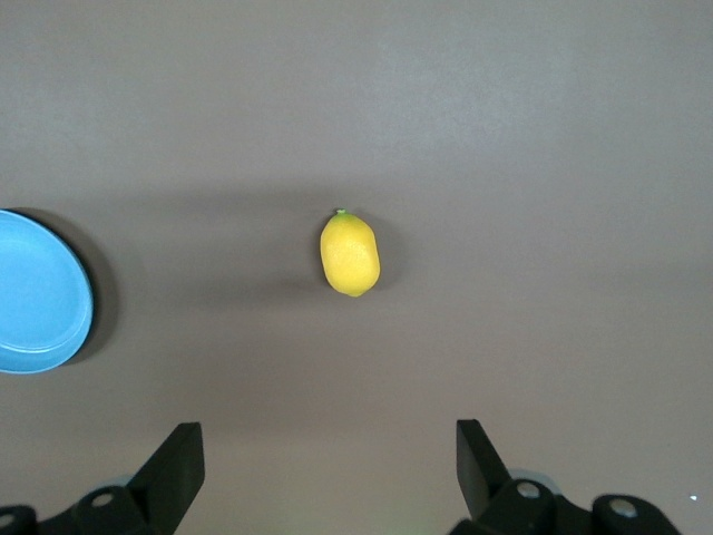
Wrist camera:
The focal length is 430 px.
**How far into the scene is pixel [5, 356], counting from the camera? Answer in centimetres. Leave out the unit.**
52.1

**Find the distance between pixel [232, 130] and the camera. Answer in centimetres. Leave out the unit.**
45.5

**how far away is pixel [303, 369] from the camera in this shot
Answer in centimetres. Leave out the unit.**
53.2

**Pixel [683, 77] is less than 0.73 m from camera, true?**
yes

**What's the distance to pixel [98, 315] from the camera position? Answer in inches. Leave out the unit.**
20.4

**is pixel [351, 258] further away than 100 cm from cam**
no

